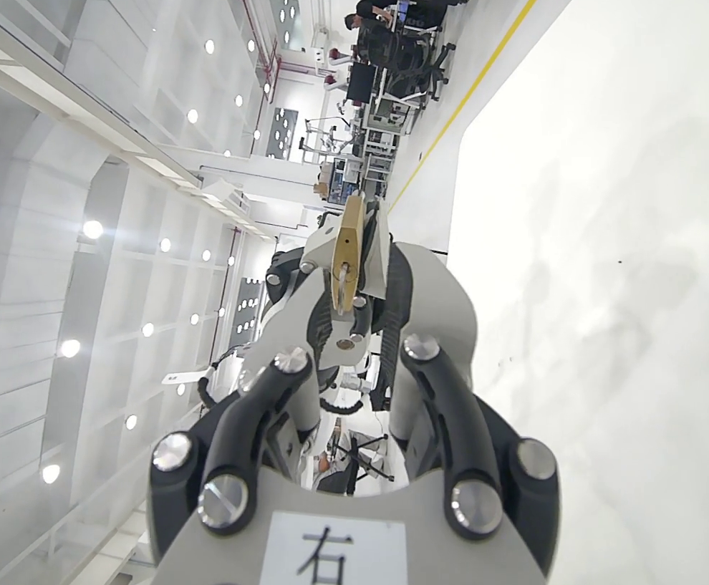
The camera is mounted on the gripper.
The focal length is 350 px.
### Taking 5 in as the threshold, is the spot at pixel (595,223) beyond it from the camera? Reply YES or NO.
YES.

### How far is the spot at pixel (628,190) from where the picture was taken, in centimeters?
Depth: 21.8 cm.

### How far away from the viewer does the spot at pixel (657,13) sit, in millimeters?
It's 195 mm away.

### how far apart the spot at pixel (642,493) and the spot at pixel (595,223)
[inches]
It comes to 6.8 in.

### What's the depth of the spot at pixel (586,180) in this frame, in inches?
Estimated at 10.2 in.

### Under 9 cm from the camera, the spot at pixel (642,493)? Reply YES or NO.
NO.

